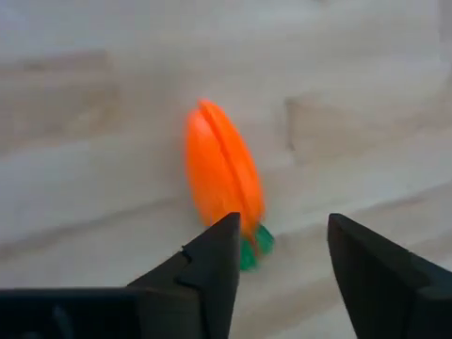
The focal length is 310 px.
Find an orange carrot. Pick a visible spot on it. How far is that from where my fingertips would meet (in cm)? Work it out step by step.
Where the fingertips would meet: at (286, 226), depth ≈ 11.0 cm
Orange carrot: at (224, 184), depth ≈ 15.1 cm
Forward = object depth − fingertip depth = 15.1 − 11.0 = 4.1 cm
Right of the fingertips ≈ -2.7 cm
Down from the fingertips ≈ -1.3 cm
Total distance = √(forward² + right² + down²) = √(4.1² + (-2.7)² + (-1.3)²) = 5.1 cm
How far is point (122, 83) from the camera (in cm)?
15.9
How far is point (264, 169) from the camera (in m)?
0.19
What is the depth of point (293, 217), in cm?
20.7
